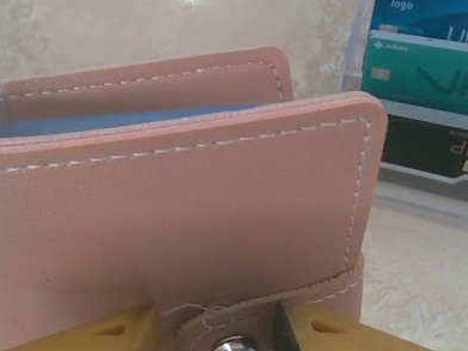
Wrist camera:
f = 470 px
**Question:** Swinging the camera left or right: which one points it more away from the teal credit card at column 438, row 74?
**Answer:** Left

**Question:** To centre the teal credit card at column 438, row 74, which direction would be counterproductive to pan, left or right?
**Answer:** Left

